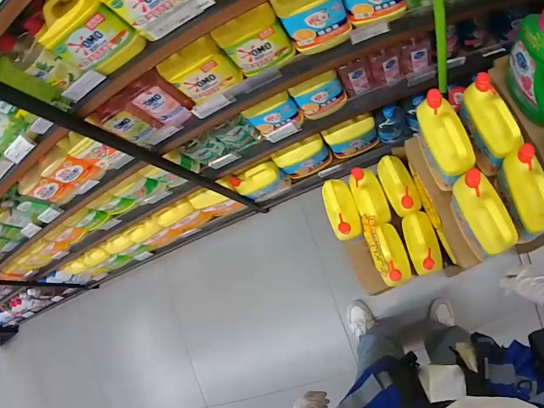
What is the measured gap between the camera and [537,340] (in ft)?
1.33

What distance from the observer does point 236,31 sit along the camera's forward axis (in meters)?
0.73

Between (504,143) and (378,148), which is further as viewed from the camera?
(378,148)

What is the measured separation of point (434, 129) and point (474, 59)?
55.7cm

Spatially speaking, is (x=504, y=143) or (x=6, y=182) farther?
(x=6, y=182)

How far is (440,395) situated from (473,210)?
0.39 m

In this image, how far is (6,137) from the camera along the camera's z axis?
2.375 ft

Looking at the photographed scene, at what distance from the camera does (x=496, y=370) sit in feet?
1.35

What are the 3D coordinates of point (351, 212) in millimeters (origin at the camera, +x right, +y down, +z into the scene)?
(229, 23, 1037)

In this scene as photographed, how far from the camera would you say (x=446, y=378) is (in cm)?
42.7

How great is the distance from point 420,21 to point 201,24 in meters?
0.58

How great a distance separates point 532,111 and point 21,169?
4.409 feet

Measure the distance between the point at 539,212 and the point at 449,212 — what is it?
30.1 cm

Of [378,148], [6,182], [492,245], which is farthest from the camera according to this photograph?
[378,148]

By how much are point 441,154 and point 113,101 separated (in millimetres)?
764

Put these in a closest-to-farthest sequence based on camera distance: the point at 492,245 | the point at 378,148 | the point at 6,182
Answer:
1. the point at 492,245
2. the point at 6,182
3. the point at 378,148

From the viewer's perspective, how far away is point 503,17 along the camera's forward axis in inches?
33.77

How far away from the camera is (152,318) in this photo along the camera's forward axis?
1.85 meters

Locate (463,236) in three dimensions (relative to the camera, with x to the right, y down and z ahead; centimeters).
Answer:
(47.6, 7.6, 82.2)

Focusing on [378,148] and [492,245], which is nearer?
[492,245]

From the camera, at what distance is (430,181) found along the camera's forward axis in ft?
2.99

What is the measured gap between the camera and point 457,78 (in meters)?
1.14

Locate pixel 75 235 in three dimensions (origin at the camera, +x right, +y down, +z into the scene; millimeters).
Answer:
(-860, 119, 1434)
